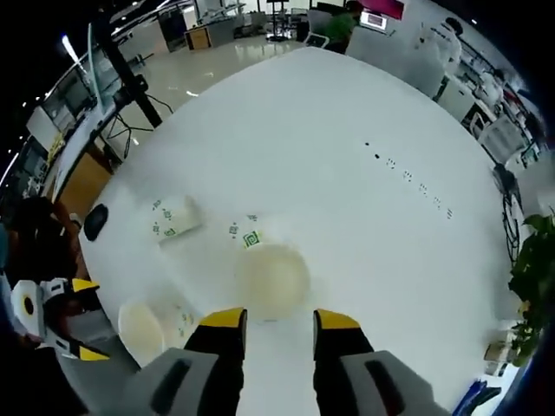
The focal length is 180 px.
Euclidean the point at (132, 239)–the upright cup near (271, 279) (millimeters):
290
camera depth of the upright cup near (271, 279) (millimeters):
158
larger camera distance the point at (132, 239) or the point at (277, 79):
point at (277, 79)
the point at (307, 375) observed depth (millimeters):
185
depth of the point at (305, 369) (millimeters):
189
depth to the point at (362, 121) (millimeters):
340
